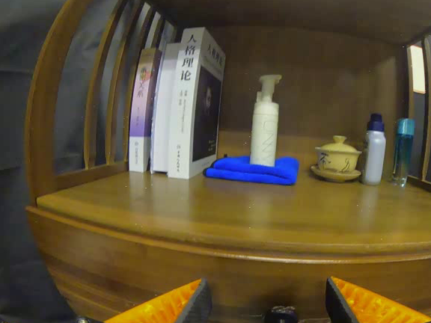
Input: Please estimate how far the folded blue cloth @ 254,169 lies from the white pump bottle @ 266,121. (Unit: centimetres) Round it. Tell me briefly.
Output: About 10cm.
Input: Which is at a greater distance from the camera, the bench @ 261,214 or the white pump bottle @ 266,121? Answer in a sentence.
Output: The farther one is the white pump bottle.
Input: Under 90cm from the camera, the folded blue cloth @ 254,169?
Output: yes
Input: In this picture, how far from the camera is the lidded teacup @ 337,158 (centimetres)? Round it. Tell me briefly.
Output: Approximately 36cm.
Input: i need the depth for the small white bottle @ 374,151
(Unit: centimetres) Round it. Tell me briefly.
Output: Depth: 34cm.
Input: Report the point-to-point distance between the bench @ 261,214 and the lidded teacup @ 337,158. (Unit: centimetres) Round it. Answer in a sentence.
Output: I get 22cm.
